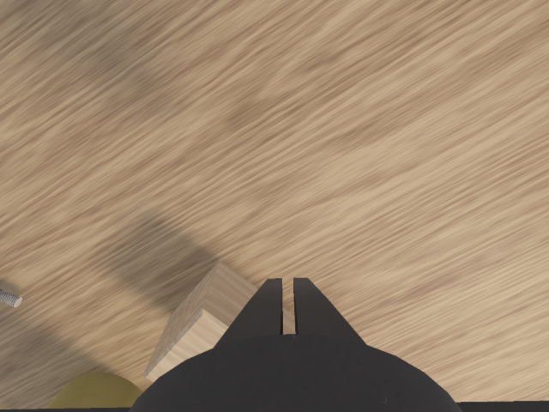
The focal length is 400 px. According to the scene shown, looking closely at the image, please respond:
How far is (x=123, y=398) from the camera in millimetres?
221

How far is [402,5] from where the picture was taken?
0.561 feet

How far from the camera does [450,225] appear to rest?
0.201 meters

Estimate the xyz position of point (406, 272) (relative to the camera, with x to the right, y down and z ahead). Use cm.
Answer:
(7.0, 3.5, 21.0)

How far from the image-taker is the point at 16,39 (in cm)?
17.8

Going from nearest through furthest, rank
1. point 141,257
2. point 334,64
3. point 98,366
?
point 334,64
point 141,257
point 98,366

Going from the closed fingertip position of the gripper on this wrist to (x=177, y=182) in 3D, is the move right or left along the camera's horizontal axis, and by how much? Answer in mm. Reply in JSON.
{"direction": "left", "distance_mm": 52}

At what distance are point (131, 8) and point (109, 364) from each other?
0.626 ft

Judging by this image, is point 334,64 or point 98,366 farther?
point 98,366

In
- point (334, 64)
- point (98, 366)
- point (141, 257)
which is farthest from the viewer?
point (98, 366)

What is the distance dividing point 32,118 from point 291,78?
124 millimetres

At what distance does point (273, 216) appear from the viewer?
202 mm

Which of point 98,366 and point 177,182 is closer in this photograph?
point 177,182

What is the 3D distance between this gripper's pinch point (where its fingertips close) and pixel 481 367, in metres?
0.167

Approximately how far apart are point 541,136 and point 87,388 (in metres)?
0.266

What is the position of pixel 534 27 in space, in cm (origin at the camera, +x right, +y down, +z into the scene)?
(11.3, -7.7, 17.3)

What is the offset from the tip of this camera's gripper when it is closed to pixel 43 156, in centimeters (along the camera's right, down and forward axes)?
(-11.7, -4.9, 6.8)

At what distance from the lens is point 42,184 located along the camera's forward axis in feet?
0.651

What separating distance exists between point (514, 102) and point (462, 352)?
137mm

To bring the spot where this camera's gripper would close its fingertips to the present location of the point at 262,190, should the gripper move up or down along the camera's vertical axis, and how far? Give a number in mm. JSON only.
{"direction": "up", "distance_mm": 33}

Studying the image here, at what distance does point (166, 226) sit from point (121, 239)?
26mm

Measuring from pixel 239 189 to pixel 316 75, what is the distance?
65 millimetres

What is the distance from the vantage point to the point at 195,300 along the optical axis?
0.189 meters

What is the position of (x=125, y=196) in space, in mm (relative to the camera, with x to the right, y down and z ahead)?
(-75, -5, 200)

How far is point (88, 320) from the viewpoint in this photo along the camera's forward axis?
0.730 ft

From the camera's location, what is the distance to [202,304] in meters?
0.169
